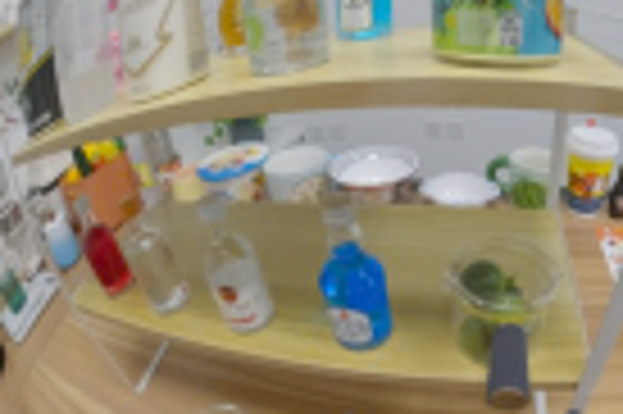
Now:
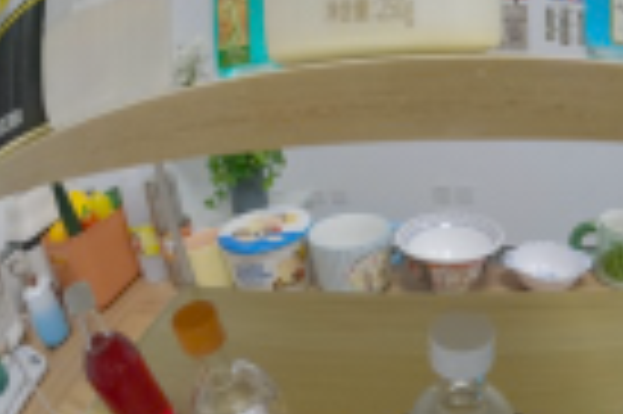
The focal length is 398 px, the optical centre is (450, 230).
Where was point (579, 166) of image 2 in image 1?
hidden
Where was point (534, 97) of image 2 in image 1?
[154, 119]
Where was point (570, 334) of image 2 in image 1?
[379, 234]
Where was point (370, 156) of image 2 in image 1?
hidden
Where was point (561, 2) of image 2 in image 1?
out of view
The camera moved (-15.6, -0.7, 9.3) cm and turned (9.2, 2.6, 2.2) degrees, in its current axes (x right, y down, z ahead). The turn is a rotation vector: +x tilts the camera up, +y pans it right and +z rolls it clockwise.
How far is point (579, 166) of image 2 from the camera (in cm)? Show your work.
Match in image 1: hidden, so can't triangulate
Depth by eye ≈ 192.2 cm
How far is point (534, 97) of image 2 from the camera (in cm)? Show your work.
Match in image 1: (154, 119)
Lens distortion: too large to triangulate
Depth by eye ≈ 4.8 cm
